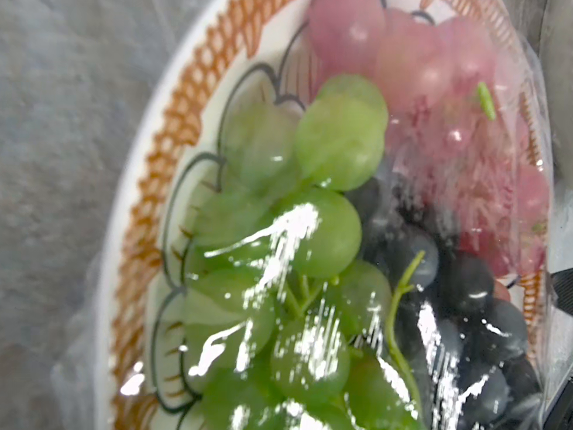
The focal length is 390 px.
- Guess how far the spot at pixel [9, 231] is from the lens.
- 3.3 inches
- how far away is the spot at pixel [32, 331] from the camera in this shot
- 3.4 inches
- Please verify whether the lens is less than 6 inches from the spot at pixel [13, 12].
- yes
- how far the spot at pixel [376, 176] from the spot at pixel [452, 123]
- 1.2 inches
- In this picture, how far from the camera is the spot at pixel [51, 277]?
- 3.5 inches
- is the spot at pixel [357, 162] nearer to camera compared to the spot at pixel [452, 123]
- yes
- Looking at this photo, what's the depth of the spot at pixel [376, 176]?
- 3.7 inches
